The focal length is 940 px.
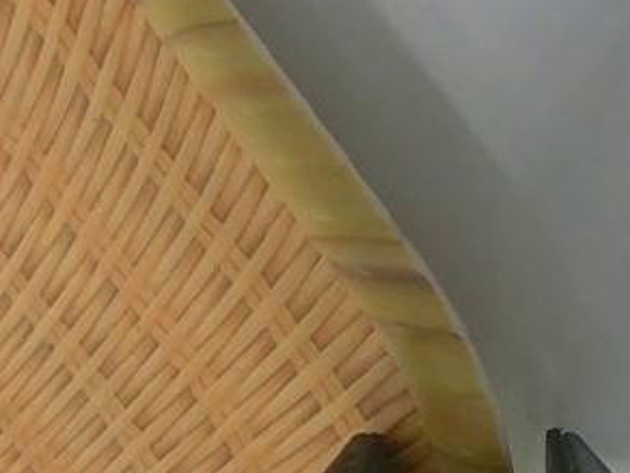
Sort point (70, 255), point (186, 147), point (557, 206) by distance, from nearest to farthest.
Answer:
point (557, 206) < point (186, 147) < point (70, 255)

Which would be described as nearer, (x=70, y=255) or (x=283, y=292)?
(x=283, y=292)

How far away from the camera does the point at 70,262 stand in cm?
18.4

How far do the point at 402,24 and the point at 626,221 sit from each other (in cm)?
4.5

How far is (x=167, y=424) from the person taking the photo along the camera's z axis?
0.589ft

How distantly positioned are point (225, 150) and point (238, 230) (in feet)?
0.04

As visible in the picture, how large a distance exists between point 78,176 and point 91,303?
0.02m

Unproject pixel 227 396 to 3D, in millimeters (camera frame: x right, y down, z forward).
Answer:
(-15, 28, 168)

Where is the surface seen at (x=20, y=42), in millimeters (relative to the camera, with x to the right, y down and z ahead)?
(-50, -33, 177)

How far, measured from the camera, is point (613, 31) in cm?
12.3

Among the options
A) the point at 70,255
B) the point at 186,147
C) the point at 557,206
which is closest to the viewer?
the point at 557,206

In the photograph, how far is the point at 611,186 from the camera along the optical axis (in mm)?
129

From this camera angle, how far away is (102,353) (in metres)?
0.18

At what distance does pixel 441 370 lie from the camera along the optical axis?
0.14 m

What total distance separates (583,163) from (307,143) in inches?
1.61

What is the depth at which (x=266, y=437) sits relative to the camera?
166mm

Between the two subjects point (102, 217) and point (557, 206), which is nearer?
point (557, 206)

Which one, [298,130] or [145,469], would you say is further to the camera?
[145,469]

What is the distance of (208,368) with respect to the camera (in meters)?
0.17

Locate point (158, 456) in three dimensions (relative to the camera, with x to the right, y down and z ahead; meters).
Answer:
(-0.029, 0.042, 0.183)

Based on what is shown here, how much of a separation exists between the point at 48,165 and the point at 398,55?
0.07 meters

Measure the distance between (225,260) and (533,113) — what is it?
58 mm

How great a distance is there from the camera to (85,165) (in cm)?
17.5
